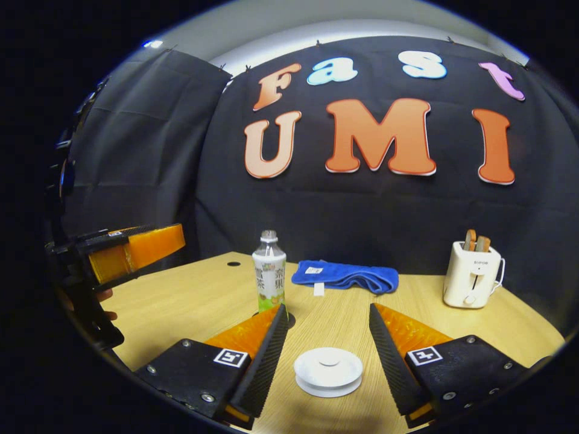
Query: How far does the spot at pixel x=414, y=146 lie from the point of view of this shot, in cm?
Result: About 46.3 cm
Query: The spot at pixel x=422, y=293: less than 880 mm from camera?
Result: Yes
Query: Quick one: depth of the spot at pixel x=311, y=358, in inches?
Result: About 7.2 in
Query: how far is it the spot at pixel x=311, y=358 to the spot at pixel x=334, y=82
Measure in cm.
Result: About 95.5 cm
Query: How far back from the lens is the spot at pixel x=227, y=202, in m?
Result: About 0.916 m
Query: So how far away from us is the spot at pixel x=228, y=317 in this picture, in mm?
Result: About 351 mm
